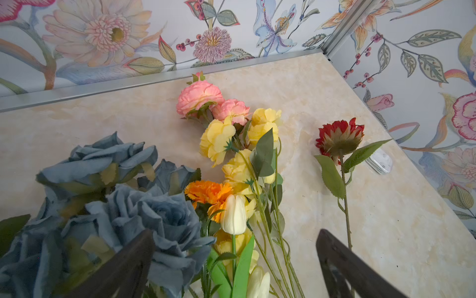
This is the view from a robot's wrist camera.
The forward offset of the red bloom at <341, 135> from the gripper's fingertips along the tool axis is 23.5 cm.
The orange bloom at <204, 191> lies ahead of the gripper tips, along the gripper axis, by 8.7 cm.
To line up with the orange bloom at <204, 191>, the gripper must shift left.
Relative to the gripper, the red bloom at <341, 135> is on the right.
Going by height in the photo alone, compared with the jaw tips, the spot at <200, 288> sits lower.
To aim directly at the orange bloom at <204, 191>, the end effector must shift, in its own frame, down.
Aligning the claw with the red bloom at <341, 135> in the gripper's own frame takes 20.5 cm to the right and 4.3 cm down.
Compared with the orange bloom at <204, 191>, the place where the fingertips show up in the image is lower.
